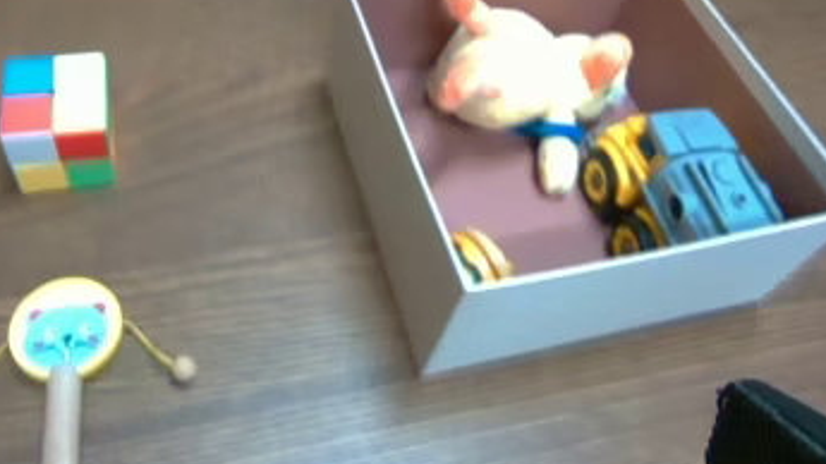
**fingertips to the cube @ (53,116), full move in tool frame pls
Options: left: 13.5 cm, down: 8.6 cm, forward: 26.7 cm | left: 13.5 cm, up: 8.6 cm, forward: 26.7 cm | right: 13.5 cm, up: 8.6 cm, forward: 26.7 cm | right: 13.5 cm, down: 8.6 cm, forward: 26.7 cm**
left: 13.5 cm, down: 8.6 cm, forward: 26.7 cm

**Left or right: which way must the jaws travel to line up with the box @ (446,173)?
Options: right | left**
right

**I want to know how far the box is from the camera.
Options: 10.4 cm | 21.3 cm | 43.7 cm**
43.7 cm

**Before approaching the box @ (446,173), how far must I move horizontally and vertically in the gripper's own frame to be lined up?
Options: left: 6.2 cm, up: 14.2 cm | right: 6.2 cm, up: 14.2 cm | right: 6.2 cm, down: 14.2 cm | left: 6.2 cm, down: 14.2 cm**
right: 6.2 cm, down: 14.2 cm

